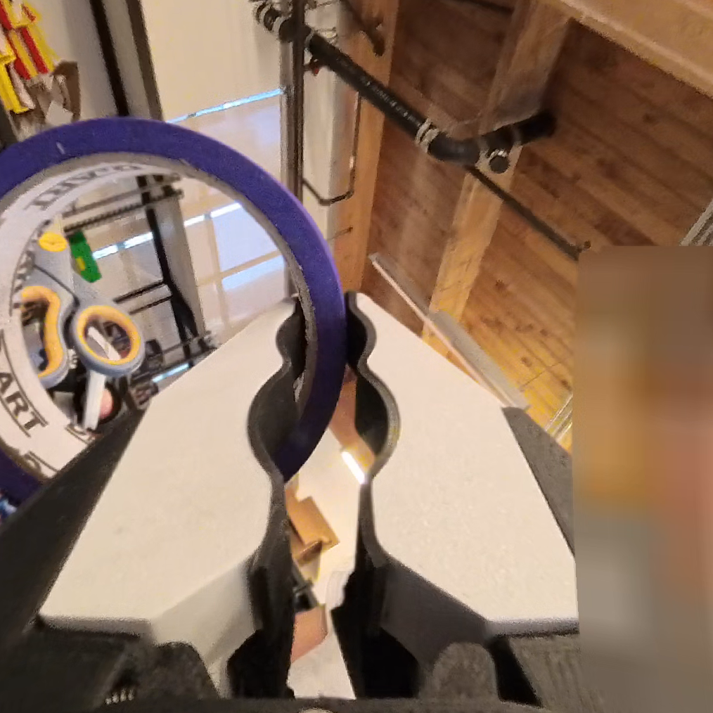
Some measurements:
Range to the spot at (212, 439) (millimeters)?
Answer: 88
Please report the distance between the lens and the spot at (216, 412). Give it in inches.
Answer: 3.7
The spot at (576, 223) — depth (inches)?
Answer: 118.4
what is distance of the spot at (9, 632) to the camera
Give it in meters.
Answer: 0.062
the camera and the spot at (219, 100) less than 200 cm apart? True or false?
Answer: False.
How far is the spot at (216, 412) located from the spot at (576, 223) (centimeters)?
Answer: 321.4
